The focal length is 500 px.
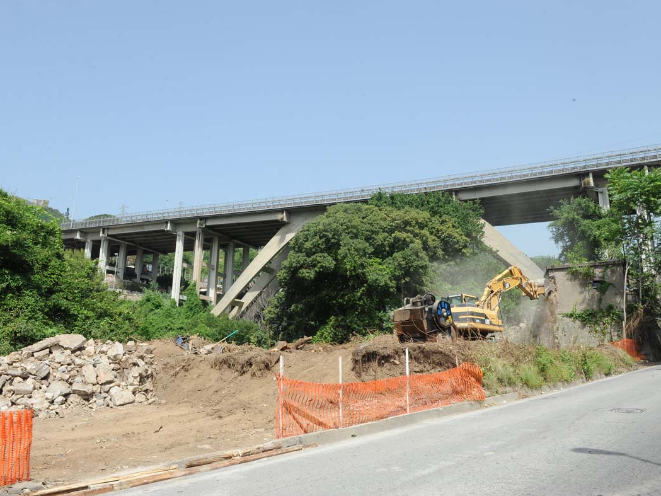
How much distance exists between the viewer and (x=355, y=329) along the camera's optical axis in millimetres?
36463

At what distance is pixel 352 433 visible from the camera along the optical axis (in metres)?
9.94

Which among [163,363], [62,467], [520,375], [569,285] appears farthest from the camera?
[569,285]

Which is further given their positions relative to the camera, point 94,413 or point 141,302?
point 141,302

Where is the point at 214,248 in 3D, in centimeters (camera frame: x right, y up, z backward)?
(-1598, 0, -6970)

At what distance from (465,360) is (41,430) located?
40.5 feet

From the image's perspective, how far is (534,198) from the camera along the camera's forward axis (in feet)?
162

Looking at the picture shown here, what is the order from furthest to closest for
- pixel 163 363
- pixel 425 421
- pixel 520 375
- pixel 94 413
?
pixel 163 363 → pixel 94 413 → pixel 520 375 → pixel 425 421

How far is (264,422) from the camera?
44.0ft

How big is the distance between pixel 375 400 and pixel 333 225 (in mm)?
26528

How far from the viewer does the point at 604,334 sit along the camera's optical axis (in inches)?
1102

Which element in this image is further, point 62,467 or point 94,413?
point 94,413

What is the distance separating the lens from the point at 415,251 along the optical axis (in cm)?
3563

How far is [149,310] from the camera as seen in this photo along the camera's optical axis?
179 feet

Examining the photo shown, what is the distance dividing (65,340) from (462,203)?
34.5 metres

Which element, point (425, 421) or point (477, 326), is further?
point (477, 326)

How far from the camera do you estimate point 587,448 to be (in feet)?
22.5

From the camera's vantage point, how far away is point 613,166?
4172cm

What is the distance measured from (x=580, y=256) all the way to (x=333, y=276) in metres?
17.8

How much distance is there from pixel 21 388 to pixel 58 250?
12.5 meters

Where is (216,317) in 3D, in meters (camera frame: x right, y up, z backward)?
(-12.04, -7.34, -53.40)

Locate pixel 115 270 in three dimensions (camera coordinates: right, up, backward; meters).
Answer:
(-33.73, -3.47, -79.74)

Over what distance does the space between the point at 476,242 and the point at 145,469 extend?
37.5 m
